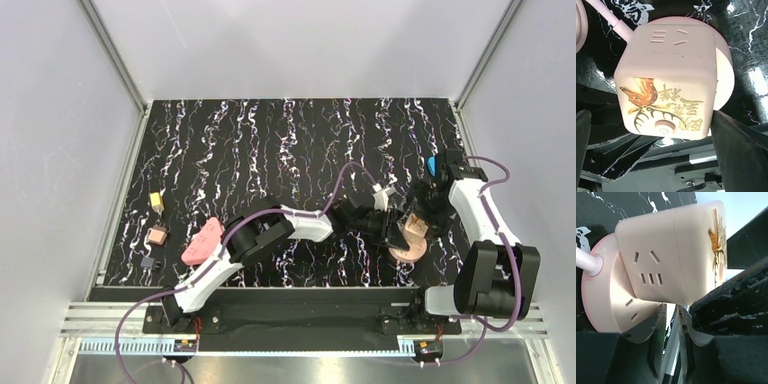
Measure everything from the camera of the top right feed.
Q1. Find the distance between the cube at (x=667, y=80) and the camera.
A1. About 11.7 centimetres

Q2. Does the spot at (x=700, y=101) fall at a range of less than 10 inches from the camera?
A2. Yep

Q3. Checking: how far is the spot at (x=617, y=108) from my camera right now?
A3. About 18.3 centimetres

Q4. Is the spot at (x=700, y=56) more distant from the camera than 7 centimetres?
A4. Yep

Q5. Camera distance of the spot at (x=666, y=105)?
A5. About 12.9 centimetres

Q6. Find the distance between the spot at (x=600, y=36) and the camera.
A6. About 20.1 centimetres

